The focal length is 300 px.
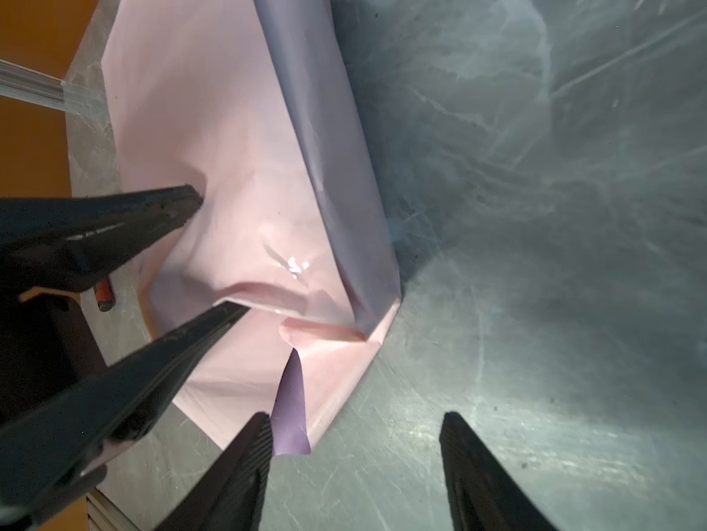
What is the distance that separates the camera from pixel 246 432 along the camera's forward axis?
84 millimetres

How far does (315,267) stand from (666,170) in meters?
0.123

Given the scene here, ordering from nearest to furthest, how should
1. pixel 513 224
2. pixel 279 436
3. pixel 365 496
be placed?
pixel 513 224 < pixel 279 436 < pixel 365 496

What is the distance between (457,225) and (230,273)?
103 mm

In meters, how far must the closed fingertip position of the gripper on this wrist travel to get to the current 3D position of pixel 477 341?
0.074

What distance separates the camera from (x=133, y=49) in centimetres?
16.1

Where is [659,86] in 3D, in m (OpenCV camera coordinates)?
(0.104, -0.057, 0.099)

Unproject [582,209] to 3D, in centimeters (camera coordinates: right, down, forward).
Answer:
(8.8, -2.0, 11.4)

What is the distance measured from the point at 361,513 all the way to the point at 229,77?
22.7 cm

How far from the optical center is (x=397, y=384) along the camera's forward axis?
165 millimetres

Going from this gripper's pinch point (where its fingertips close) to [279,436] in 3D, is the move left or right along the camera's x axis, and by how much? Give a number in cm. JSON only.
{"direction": "left", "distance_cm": 3.8}

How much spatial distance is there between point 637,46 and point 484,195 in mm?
66

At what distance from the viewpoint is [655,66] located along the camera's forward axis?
99 mm

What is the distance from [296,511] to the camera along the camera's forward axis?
0.221m

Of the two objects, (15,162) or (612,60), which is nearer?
(612,60)

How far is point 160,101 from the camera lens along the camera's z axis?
0.477ft

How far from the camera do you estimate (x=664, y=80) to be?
0.098 metres

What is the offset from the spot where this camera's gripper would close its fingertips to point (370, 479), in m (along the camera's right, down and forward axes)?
(0.011, 0.071, 0.084)

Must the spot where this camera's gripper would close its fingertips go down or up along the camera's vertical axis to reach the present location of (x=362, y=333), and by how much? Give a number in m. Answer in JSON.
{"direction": "up", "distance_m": 0.028}

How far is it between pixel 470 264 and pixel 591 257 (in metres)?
0.044

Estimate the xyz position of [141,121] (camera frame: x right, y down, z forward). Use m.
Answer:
(-0.115, -0.073, 0.159)

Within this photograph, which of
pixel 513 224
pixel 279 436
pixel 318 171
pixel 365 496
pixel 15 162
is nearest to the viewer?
pixel 318 171

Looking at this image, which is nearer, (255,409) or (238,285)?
(238,285)

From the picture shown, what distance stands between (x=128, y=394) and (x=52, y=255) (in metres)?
0.069

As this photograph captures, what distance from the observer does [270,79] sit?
100mm

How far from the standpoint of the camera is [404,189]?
0.514ft

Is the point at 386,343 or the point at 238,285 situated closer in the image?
the point at 238,285
